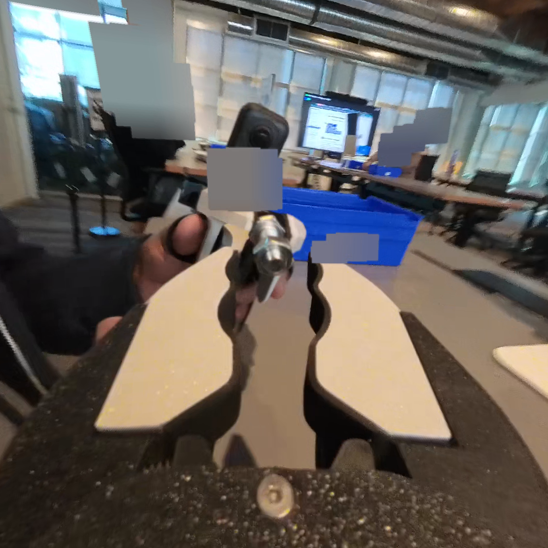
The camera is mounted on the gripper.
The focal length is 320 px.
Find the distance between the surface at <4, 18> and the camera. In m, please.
2.998
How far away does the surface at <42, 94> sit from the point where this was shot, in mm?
3727
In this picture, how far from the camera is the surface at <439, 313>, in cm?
45.0
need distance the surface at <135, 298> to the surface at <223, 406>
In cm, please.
24.8
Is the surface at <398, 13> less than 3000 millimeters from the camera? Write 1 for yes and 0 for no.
0
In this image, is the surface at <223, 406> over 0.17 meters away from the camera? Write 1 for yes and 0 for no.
0
